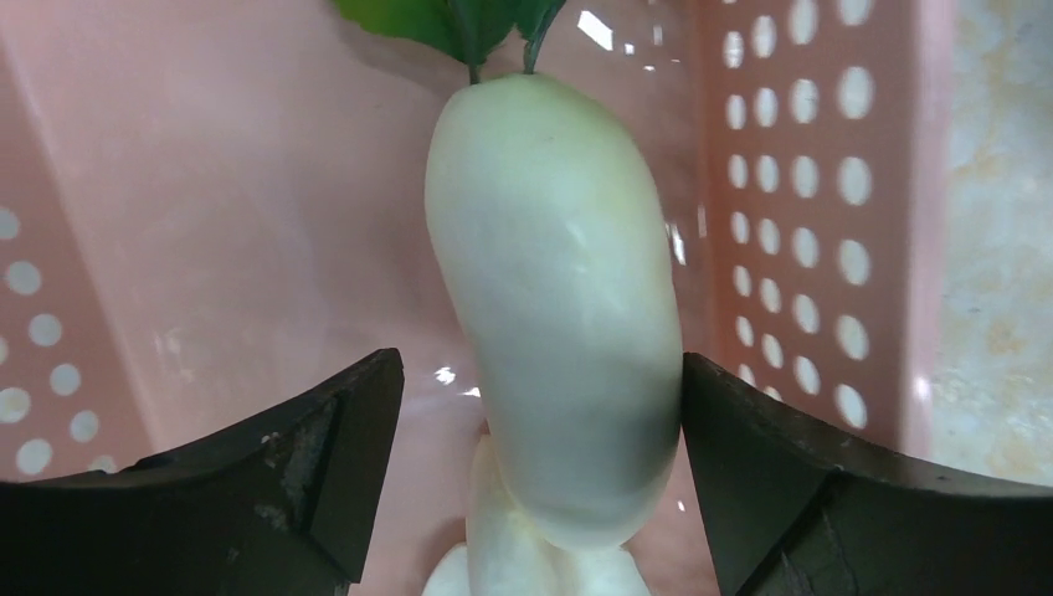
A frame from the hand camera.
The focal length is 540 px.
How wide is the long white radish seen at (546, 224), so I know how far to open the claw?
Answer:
approx. 46 millimetres
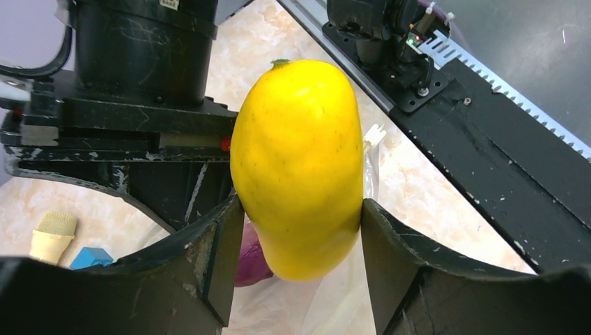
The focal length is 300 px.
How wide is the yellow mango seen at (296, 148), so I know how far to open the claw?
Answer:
approx. 58 millimetres
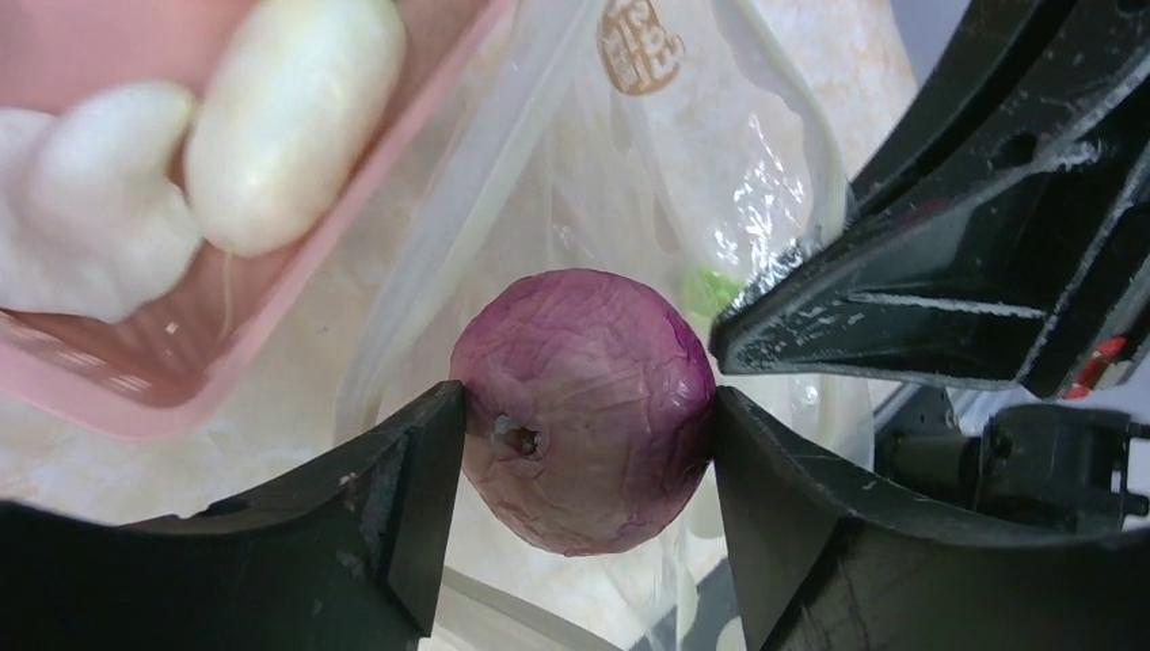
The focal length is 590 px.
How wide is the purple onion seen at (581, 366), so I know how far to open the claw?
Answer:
approx. 58 millimetres
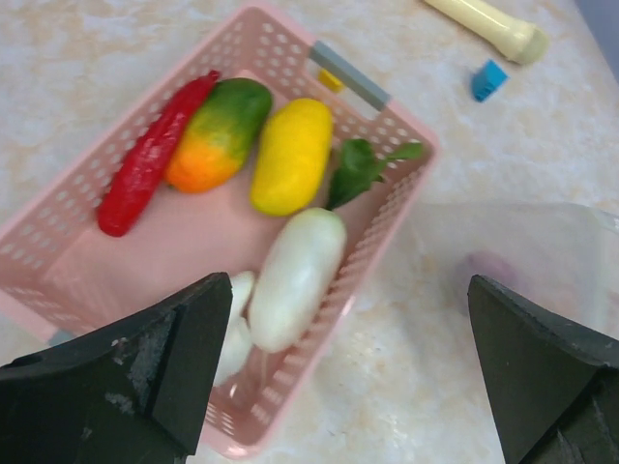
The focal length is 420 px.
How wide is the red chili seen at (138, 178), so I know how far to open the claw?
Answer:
approx. 26 millimetres
